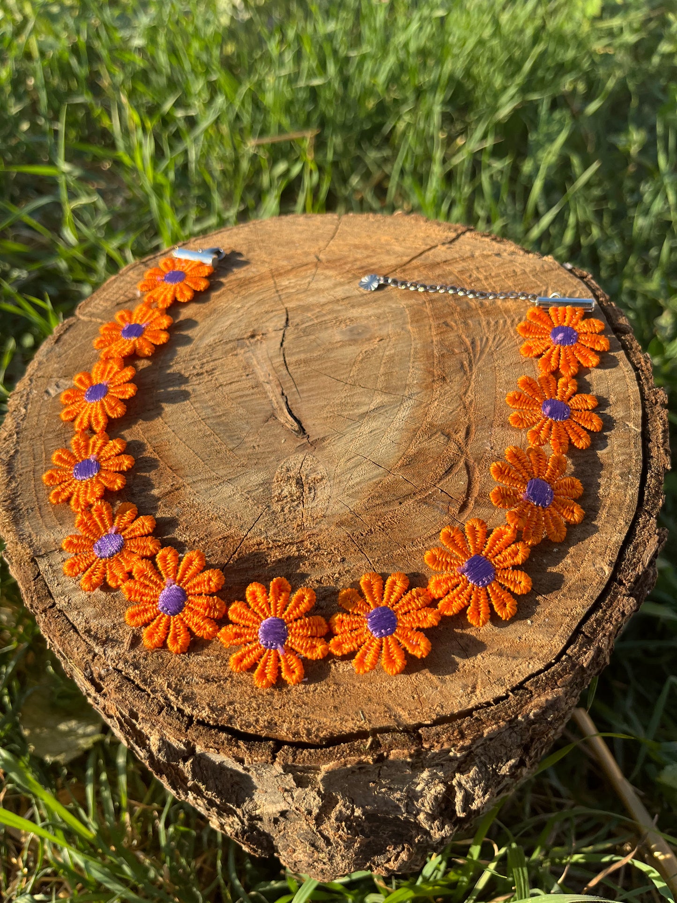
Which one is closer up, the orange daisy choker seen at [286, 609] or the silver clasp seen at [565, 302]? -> orange daisy choker
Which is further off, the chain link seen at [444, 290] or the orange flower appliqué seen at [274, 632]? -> chain link
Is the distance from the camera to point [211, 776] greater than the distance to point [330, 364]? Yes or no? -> no
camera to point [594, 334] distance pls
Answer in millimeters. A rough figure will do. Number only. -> 252
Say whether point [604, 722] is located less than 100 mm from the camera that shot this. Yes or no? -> no
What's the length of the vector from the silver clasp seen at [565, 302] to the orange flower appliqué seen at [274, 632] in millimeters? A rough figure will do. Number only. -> 123
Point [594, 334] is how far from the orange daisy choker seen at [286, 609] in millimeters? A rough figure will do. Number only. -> 114
